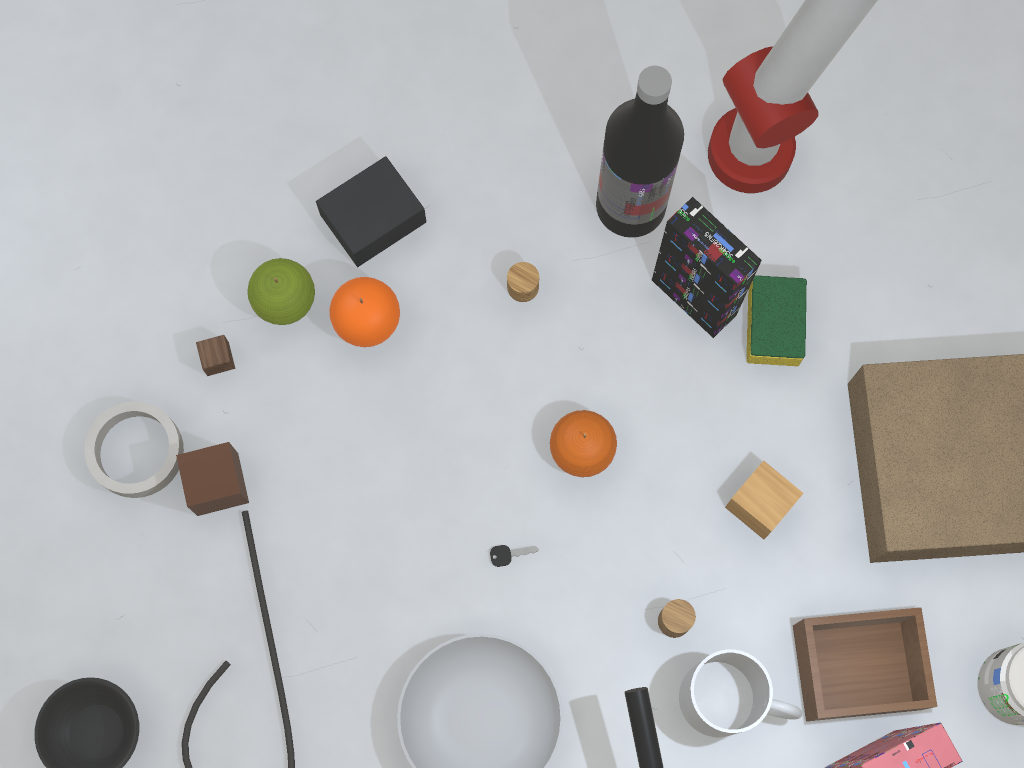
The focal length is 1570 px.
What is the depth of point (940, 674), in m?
1.560
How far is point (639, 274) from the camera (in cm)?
166.8
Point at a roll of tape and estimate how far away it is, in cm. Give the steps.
Location: (108, 423)
Edge pixels: (100, 415), (168, 483)
Span in the image = sqrt((168 - 100)^2 + (483 - 415)^2) = 96 px
Actual span: about 10.1 cm
Depth = focal length * actual span / span in the image = 1570 * 10.1 / 96 = 165.2 cm
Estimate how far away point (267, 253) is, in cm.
167.5
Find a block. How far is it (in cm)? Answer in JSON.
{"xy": [215, 355], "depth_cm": 161.5}
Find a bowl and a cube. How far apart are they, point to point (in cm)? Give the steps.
Bowl: pixel (480, 707), depth: about 154.9 cm
Cube: pixel (212, 479), depth: about 155.7 cm
Difference in the image plane: about 34.9 cm
Depth difference = 155.7 - 154.9 = 0.8 cm
Total distance = sqrt(difference in the image plane^2 + depth difference^2) = sqrt(34.9^2 + 0.8^2) = 34.9 cm
